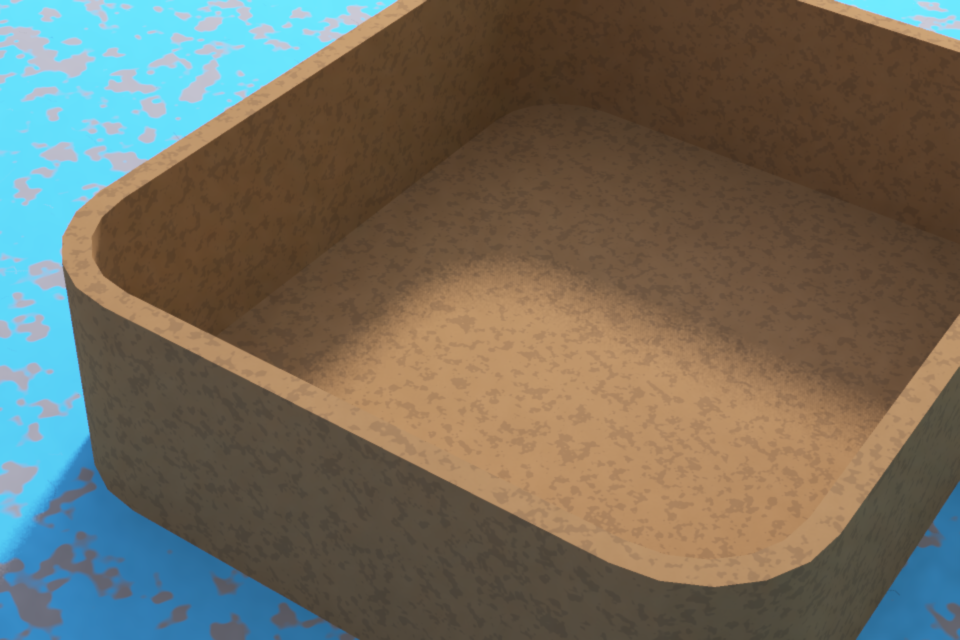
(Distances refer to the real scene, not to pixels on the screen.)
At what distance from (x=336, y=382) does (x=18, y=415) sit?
0.293ft

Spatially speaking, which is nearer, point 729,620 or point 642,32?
point 729,620

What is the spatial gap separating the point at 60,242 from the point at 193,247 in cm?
8.4

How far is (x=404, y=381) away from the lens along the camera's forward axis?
0.475m

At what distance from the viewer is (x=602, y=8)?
22.39 inches

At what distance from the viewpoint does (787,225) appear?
1.776ft

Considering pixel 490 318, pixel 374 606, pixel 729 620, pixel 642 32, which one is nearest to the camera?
pixel 729 620

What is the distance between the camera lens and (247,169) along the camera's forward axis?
470 millimetres

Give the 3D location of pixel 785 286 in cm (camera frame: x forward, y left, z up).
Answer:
(51.6, -9.5, 1.0)

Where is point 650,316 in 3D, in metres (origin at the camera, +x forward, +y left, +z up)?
(0.502, -0.052, 0.001)

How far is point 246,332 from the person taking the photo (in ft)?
1.609

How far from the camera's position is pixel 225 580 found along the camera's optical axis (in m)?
0.419

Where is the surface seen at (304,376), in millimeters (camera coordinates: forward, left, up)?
(476, 51, -16)

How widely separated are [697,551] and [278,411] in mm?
121

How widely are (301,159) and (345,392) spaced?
0.073 meters

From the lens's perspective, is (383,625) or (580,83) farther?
(580,83)

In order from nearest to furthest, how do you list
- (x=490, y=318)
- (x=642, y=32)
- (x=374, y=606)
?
(x=374, y=606) → (x=490, y=318) → (x=642, y=32)

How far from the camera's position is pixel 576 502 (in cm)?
44.0

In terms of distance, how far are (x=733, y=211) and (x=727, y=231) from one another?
1.2 centimetres

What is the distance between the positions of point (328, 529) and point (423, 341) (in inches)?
4.43

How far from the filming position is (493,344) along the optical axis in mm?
490

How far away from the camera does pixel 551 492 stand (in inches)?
17.41

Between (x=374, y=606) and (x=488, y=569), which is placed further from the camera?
(x=374, y=606)
